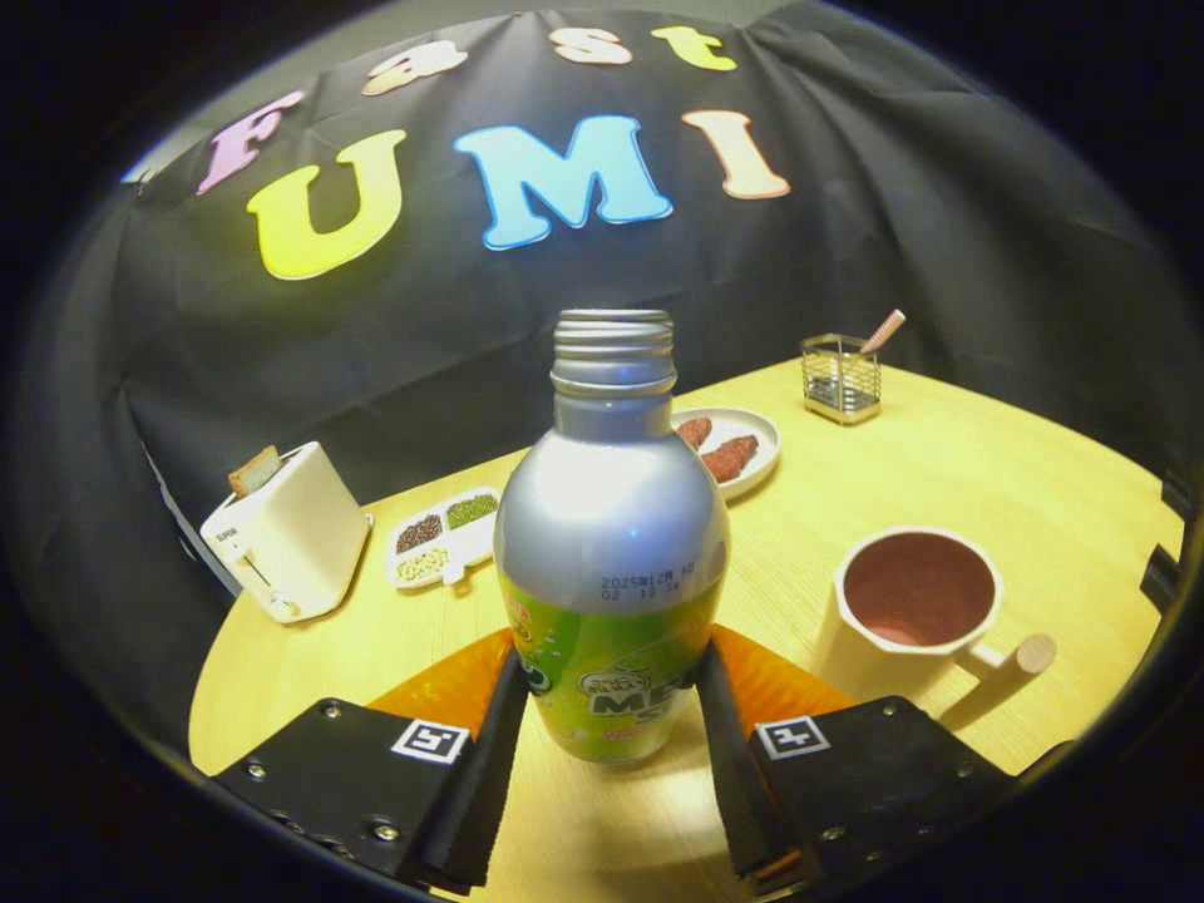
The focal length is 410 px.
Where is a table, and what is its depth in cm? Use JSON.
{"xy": [966, 465], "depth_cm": 33.1}
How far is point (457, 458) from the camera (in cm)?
65.3
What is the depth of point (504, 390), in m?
0.63
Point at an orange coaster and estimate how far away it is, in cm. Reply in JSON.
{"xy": [773, 685], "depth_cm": 9.3}
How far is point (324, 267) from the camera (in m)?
0.45
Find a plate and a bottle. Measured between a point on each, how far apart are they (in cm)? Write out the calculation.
Plate: at (766, 455), depth ≈ 42.5 cm
Bottle: at (612, 539), depth ≈ 8.2 cm
Offset across the image ≈ 16.9 cm
Depth offset = 42.5 − 8.2 = 34.3 cm
Distance = √(offset across the image² + depth offset²) = √(16.9² + 34.3²) = 38.2 cm
